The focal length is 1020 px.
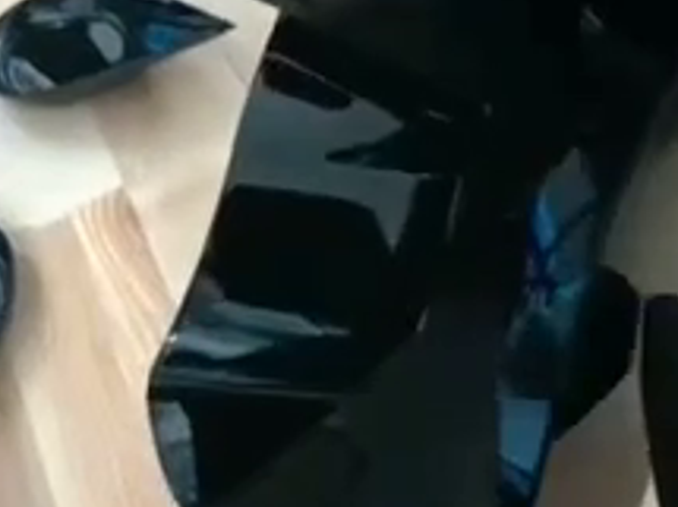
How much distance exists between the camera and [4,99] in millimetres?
337

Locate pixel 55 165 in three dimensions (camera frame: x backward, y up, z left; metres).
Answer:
(-0.316, 0.027, 0.083)

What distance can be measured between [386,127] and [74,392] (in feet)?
0.517

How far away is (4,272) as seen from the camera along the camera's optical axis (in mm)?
289

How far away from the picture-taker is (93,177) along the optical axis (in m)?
0.310

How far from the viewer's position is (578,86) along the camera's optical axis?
5.06 inches

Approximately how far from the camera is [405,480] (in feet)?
0.222

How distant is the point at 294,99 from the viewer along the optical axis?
149mm

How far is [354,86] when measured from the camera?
5.65 inches

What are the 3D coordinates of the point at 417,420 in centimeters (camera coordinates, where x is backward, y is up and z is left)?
(-7.6, -1.2, -0.6)

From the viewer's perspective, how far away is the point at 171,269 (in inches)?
11.24

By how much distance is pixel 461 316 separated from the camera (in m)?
0.100

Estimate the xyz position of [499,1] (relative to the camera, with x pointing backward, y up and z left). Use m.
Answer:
(-0.130, 0.033, -0.021)
